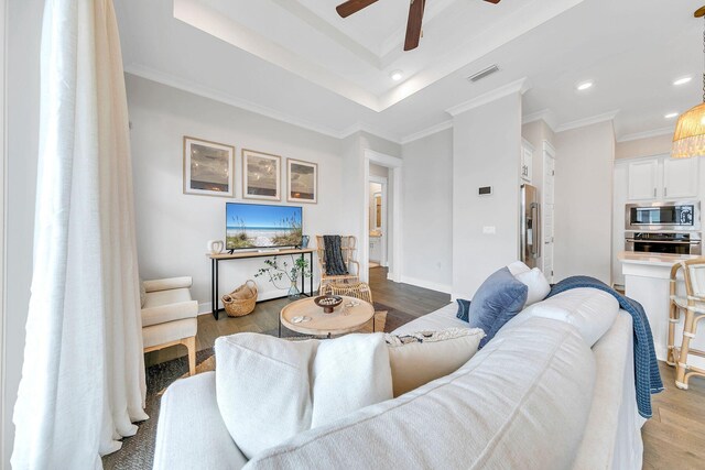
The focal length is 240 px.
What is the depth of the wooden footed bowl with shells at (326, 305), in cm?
201.4
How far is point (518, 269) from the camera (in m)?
1.72
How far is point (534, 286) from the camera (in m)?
1.43
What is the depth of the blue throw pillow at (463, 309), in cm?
174.0
